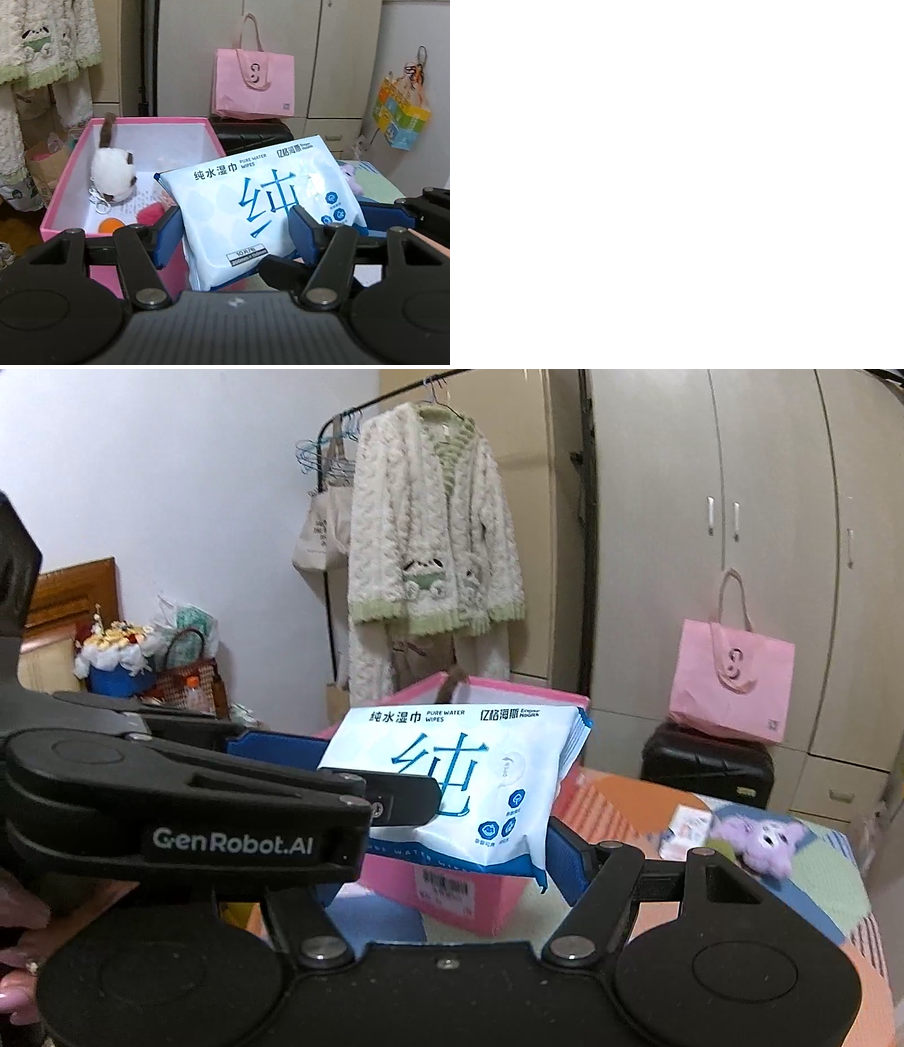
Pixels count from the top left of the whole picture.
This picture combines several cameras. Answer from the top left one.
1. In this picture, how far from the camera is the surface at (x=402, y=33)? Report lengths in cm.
99.3 cm
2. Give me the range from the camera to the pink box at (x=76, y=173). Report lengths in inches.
13.9 in
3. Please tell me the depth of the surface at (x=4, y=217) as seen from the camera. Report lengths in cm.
119.8 cm
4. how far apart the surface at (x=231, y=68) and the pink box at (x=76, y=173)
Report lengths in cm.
84.3 cm
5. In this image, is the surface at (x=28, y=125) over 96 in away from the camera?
no
